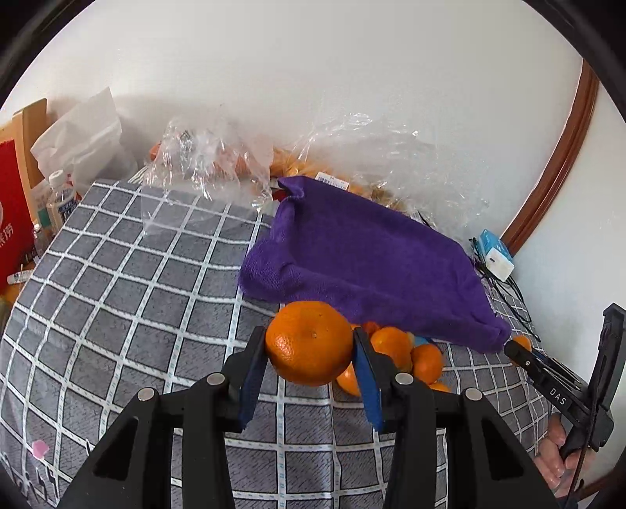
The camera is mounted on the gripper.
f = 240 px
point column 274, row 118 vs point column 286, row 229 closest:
Point column 286, row 229.
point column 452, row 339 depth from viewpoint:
25.8 cm.
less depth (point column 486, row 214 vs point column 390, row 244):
Point column 390, row 244.
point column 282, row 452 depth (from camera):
13.2 cm.
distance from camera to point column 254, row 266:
20.4 cm.
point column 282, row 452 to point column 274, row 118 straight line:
49.9 cm.
